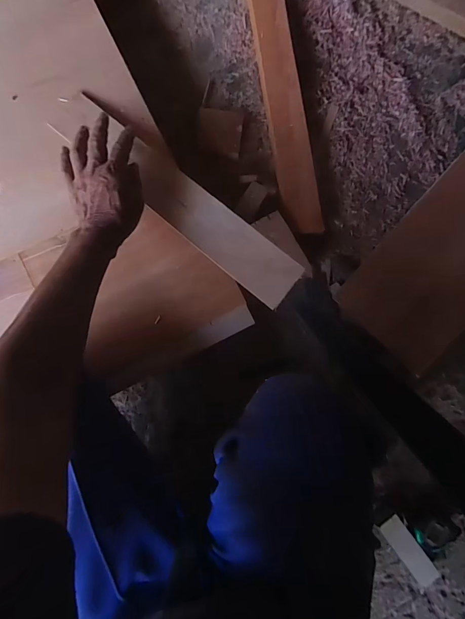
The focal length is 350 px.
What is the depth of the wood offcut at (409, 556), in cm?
60.5
